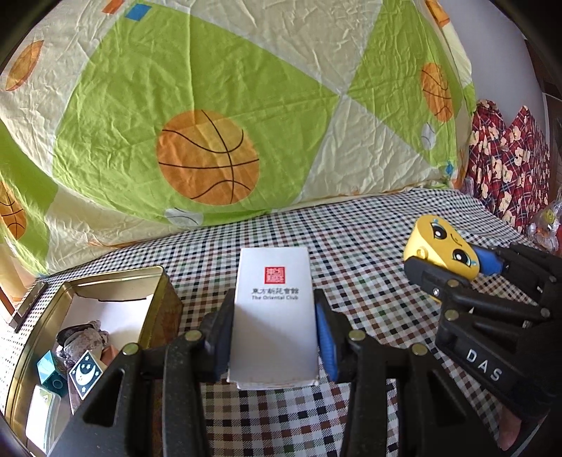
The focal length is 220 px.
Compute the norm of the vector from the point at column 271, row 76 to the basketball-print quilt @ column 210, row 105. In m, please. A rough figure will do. about 0.10 m
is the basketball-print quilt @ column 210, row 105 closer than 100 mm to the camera no
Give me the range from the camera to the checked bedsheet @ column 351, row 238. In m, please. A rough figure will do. about 0.30 m
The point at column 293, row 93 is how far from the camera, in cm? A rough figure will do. about 28 cm
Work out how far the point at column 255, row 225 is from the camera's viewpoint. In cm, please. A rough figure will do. about 37 cm
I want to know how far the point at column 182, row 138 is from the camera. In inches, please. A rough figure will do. about 11 in
